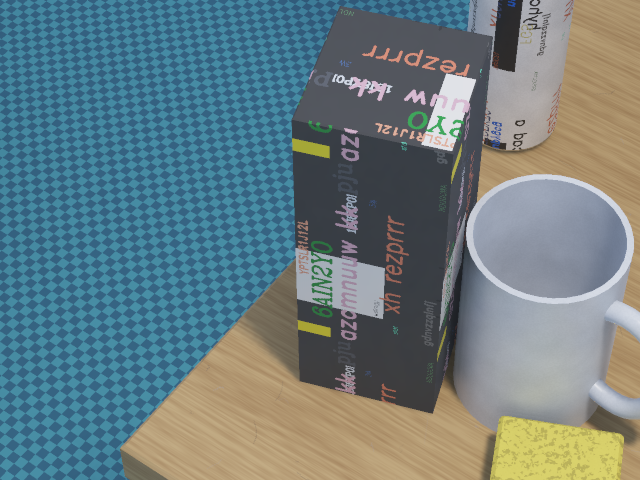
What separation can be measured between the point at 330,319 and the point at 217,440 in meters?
0.085

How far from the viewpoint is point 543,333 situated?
0.742 m

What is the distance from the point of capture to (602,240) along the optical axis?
77.9 cm

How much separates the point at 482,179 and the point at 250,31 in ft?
3.679

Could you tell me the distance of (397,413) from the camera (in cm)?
81.9

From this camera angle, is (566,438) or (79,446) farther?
(79,446)

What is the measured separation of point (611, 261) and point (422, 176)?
5.29 inches

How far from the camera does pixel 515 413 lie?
2.604ft

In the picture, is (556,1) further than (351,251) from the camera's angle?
Yes

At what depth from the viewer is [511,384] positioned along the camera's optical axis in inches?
30.59

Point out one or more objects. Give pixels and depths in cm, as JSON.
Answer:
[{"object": "box", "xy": [386, 202], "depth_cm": 70.7}]

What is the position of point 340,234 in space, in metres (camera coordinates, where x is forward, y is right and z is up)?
(0.733, 0.009, 0.002)

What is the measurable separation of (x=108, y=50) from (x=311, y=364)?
1225mm

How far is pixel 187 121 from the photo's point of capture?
75.19 inches

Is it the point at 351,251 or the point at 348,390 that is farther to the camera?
the point at 348,390

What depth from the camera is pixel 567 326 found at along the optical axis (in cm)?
73.8

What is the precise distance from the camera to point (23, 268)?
5.834 ft

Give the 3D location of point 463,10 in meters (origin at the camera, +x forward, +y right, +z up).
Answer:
(2.021, 0.172, 0.275)
